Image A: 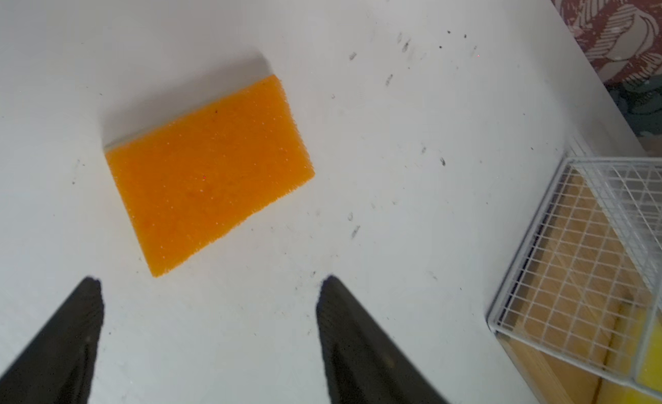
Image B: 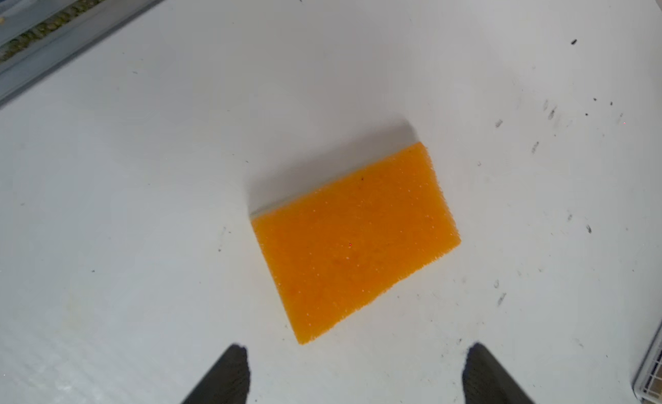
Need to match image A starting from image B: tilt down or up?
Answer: down
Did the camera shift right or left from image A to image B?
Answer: left
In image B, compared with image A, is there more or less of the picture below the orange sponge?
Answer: less
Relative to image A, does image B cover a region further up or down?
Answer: up
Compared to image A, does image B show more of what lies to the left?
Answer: yes
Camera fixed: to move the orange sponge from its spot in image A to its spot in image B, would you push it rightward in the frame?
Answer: yes
